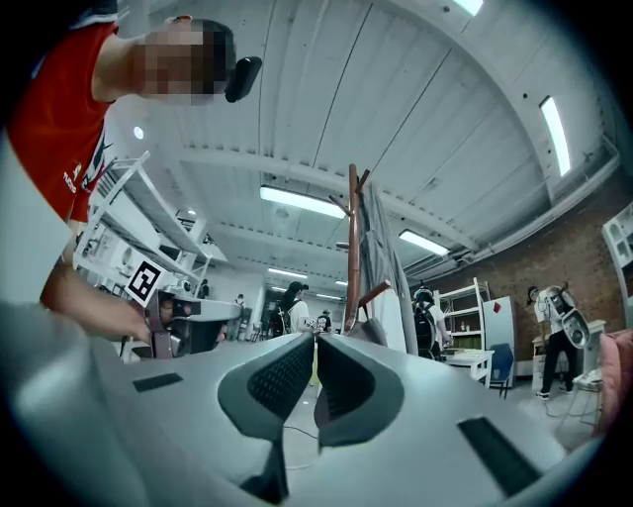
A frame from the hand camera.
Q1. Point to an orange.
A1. Can't see any orange

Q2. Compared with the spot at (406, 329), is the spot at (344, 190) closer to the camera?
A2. No

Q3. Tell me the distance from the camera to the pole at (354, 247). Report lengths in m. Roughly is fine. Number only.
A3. 0.4

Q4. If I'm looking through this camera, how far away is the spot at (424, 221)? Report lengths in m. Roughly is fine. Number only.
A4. 2.1

